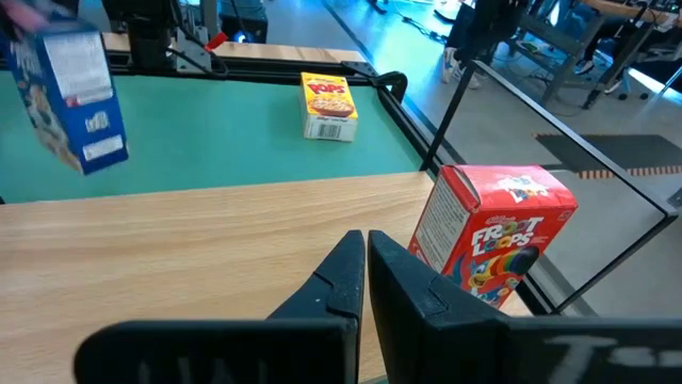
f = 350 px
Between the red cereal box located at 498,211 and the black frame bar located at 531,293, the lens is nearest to the red cereal box.
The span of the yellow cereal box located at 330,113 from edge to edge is 7.5 centimetres.
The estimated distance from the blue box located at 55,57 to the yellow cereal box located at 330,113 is 29.7 centimetres.
